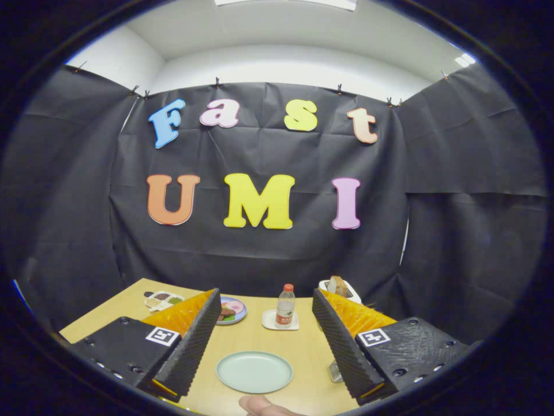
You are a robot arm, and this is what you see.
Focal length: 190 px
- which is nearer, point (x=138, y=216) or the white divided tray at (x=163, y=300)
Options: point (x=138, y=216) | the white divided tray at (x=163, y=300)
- the white divided tray at (x=163, y=300)
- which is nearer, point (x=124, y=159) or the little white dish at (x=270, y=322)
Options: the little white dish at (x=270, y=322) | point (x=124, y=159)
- the little white dish at (x=270, y=322)
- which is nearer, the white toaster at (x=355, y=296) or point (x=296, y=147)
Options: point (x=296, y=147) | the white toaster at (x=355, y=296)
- the white toaster at (x=355, y=296)
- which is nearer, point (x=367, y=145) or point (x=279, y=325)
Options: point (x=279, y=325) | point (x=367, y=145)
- point (x=279, y=325)
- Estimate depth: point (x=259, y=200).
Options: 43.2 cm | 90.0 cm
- 90.0 cm
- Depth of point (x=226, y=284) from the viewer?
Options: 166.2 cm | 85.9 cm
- 85.9 cm
